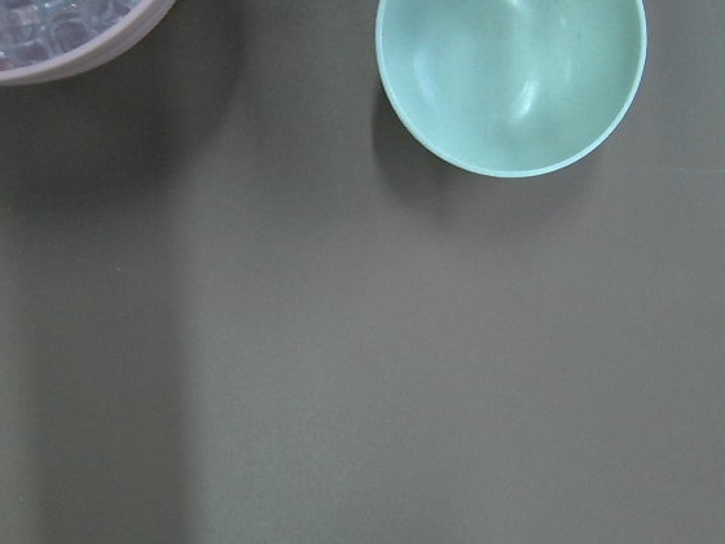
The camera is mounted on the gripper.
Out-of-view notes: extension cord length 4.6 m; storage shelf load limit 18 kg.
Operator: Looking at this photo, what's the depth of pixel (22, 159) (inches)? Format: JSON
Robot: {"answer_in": 12.8}
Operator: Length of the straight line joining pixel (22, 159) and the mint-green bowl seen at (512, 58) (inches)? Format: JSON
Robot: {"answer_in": 11.1}
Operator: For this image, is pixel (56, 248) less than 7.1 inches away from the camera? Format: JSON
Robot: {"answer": false}
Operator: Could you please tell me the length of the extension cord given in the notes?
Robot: The notes give the extension cord's length as 4.6 m.
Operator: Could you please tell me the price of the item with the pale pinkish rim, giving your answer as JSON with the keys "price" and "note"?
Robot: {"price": null, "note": "I'm sorry, but the price can't be told from the photo."}
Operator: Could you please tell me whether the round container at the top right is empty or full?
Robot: It looks empty.
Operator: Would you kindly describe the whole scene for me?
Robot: A plain grey surface fills most of the view, with soft shadows falling across it. A mint-green bowl sits near the top right, cut off by the edge of the photo. In the top left corner, part of a round object with a pale pinkish rim and clear, shiny material inside it can be seen.
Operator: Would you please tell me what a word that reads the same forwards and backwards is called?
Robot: A word that reads the same forwards and backwards is called a palindrome.
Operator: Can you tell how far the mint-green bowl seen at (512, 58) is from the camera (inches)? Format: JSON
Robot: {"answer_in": 13.5}
